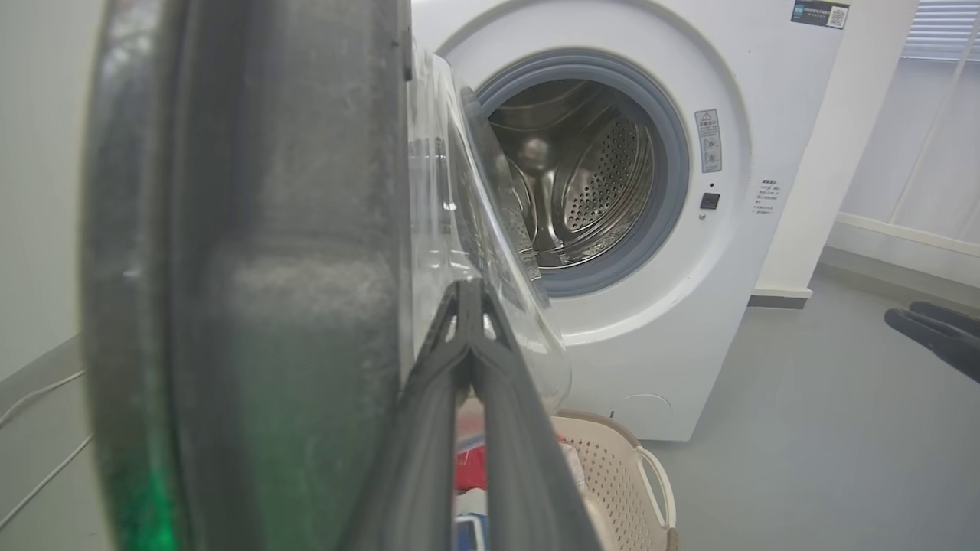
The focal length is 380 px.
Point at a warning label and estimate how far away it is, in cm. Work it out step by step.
Pixel: (709, 131)
Opposite edges: (705, 110), (714, 171)
Size in the image = sqrt((714 - 705)^2 + (171 - 110)^2) = 62 px
Actual size: about 8.0 cm
Depth = focal length * actual size / size in the image = 380 * 8.0 / 62 = 49.0 cm
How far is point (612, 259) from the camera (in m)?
0.565
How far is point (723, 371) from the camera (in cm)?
91.6
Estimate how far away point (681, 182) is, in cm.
50.6
